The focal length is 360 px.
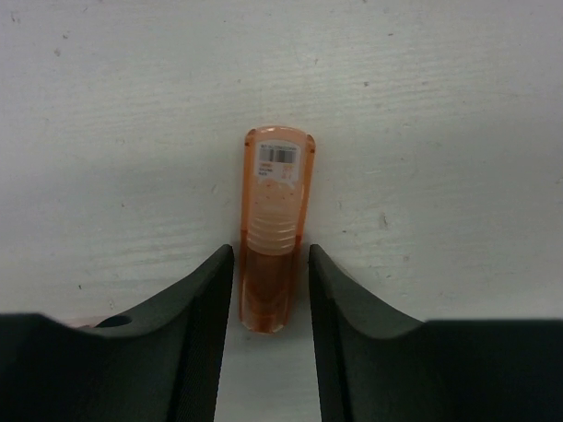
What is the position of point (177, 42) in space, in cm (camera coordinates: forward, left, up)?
(13.7, 4.0, 6.4)

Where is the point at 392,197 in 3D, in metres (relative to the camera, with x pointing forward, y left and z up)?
(0.150, -0.047, 0.006)

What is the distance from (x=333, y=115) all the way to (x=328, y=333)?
8.9cm

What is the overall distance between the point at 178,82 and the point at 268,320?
102 millimetres

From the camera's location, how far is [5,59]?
13.6 cm

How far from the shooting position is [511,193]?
0.498 feet

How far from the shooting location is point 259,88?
0.463 feet

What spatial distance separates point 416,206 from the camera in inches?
5.96

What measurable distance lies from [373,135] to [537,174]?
0.074 meters

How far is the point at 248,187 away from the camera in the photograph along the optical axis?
0.137 meters

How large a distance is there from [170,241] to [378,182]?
9.0 centimetres

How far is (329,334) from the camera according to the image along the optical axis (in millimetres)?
85

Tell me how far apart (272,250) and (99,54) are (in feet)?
0.327

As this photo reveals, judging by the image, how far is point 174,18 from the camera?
0.446 ft

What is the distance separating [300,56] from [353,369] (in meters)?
0.118

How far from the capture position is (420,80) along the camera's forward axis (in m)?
0.142

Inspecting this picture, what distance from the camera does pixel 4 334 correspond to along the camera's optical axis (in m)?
0.034

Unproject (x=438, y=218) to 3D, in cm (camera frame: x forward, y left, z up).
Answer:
(15.3, -6.7, -0.3)
